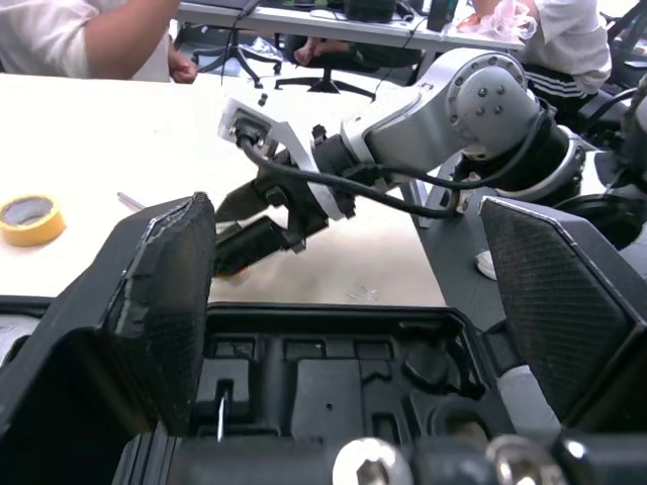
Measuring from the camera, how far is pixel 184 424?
7.4cm

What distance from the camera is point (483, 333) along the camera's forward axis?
0.285 m

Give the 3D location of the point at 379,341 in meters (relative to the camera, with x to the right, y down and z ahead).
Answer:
(0.040, 0.072, 0.287)

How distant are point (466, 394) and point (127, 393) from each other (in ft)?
0.812

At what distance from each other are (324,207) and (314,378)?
11.3 centimetres

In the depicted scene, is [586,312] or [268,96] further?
[268,96]

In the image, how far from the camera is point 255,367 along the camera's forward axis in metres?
0.257

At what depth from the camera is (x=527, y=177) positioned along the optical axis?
0.930 ft

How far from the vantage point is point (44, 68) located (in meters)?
0.744

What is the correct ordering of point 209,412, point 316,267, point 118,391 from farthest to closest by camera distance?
1. point 316,267
2. point 209,412
3. point 118,391

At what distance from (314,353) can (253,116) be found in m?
0.161

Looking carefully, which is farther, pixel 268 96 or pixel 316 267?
pixel 316 267

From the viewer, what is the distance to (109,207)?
397mm

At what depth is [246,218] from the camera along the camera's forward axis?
30.7cm

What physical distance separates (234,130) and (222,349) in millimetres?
144

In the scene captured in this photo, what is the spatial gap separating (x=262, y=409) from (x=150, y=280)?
203mm

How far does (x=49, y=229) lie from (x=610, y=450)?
1.349ft

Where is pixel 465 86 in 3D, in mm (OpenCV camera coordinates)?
(87, -96, 245)

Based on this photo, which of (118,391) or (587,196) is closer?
(118,391)

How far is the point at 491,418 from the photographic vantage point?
239 mm

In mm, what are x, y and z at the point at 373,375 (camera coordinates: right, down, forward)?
(33, 89, 263)

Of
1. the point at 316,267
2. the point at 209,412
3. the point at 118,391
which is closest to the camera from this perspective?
the point at 118,391

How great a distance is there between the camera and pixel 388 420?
24.3cm
